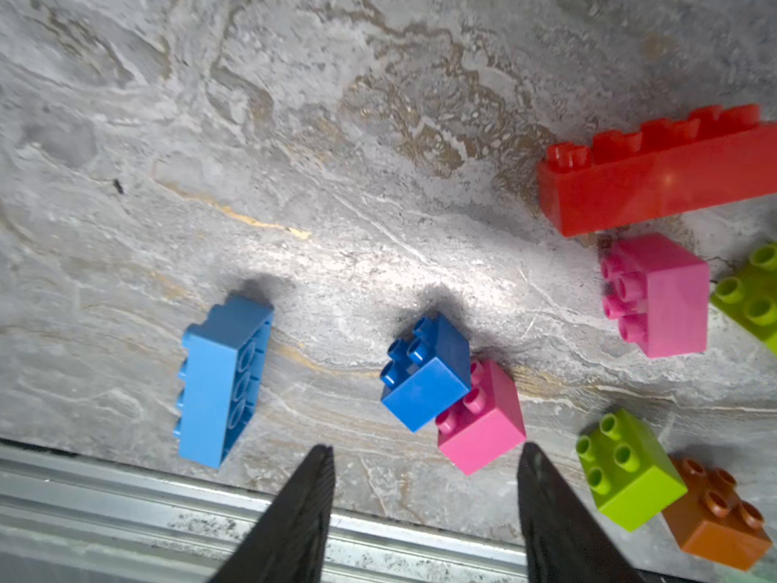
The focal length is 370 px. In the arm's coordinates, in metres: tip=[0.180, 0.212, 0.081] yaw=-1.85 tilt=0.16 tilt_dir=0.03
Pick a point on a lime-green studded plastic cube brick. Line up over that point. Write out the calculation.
Lime-green studded plastic cube brick: pixel (635, 481)
Where the gripper would land: (437, 364)
Error right in the image: about 0.081 m
Error up in the image: about -0.048 m
Image right, in the arm's axes = (cos(yaw), sin(yaw)) = (cos(-1.85), sin(-1.85)) = (-0.276, -0.961)
Image up, in the arm's axes = (-sin(yaw), cos(yaw)) = (0.961, -0.276)
Move = error right * image right + error up * image up = 0.081 * (-0.276, -0.961) + (-0.048) * (0.961, -0.276) = (-0.068, -0.065) m
Target = tip + move = (0.180, 0.212) + (-0.068, -0.065) = (0.112, 0.147) m
Distance to move = sqrt((-0.068)^2 + (-0.065)^2) = 0.094 m
Lined up before the move (within 0.02 m)? 0.094 >= 0.02, so no
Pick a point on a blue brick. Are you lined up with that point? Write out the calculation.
Blue brick: pixel (227, 342)
Where the gripper would land: (437, 364)
Error right in the image: about -0.082 m
Error up in the image: about 0.003 m
Image right, in the arm's axes = (cos(yaw), sin(yaw)) = (cos(-1.85), sin(-1.85)) = (-0.276, -0.961)
Image up, in the arm's axes = (-sin(yaw), cos(yaw)) = (0.961, -0.276)
Move = error right * image right + error up * image up = -0.082 * (-0.276, -0.961) + 0.003 * (0.961, -0.276) = (0.026, 0.078) m
Target = tip + move = (0.180, 0.212) + (0.026, 0.078) = (0.206, 0.290) m
Distance to move = sqrt(0.026^2 + 0.078^2) = 0.082 m
Lined up (within 0.02 m)? 0.082 >= 0.02, so no
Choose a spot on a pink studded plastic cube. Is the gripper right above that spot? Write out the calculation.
Pink studded plastic cube: pixel (657, 301)
Where the gripper would land: (437, 364)
Error right in the image: about 0.073 m
Error up in the image: about 0.027 m
Image right, in the arm's axes = (cos(yaw), sin(yaw)) = (cos(-1.85), sin(-1.85)) = (-0.276, -0.961)
Image up, in the arm's axes = (-sin(yaw), cos(yaw)) = (0.961, -0.276)
Move = error right * image right + error up * image up = 0.073 * (-0.276, -0.961) + 0.027 * (0.961, -0.276) = (0.006, -0.078) m
Target = tip + move = (0.180, 0.212) + (0.006, -0.078) = (0.186, 0.134) m
Distance to move = sqrt(0.006^2 + (-0.078)^2) = 0.078 m
Lined up (within 0.02 m)? 0.078 >= 0.02, so no
